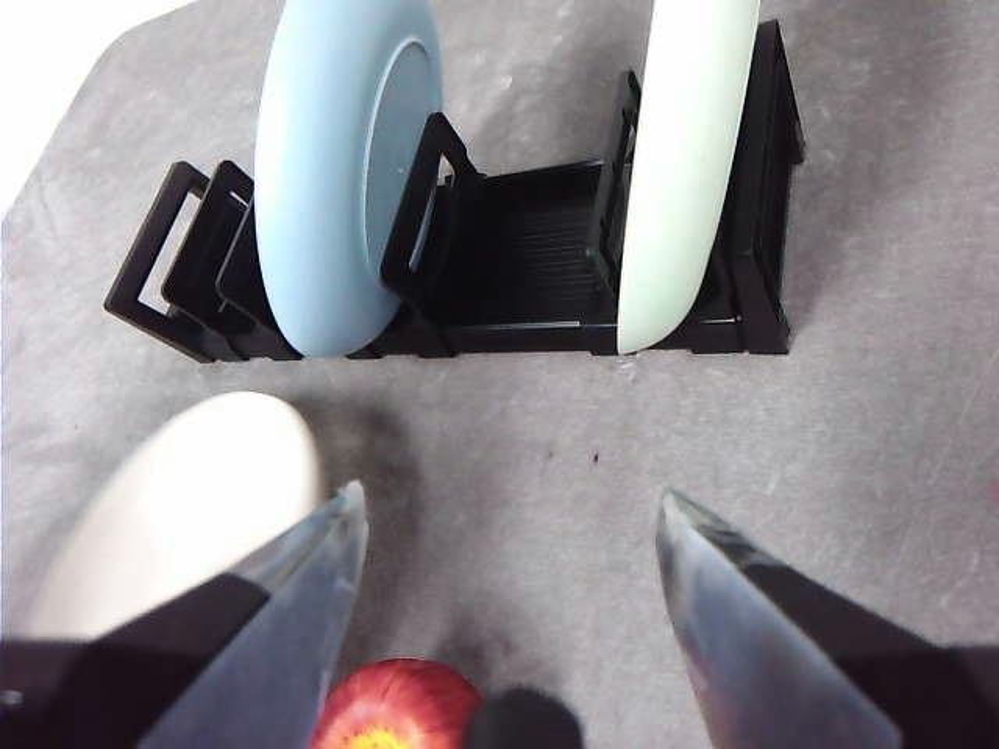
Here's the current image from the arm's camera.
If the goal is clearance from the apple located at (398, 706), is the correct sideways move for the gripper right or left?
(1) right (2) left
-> 1
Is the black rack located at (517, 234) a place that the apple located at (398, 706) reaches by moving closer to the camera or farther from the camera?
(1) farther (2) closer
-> 1
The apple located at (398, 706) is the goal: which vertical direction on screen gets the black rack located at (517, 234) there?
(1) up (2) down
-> 2
